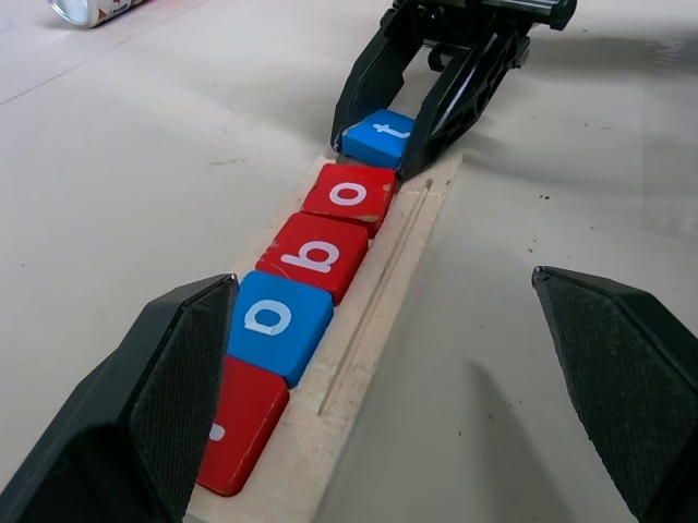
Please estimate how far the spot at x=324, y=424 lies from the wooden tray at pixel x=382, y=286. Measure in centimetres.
5.1cm
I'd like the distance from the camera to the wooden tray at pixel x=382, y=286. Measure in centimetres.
14.7cm
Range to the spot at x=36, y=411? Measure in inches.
4.9in
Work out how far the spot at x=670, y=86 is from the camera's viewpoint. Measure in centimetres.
23.5cm
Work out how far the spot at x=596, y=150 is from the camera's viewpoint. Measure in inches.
7.8in
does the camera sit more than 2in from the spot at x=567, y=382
yep
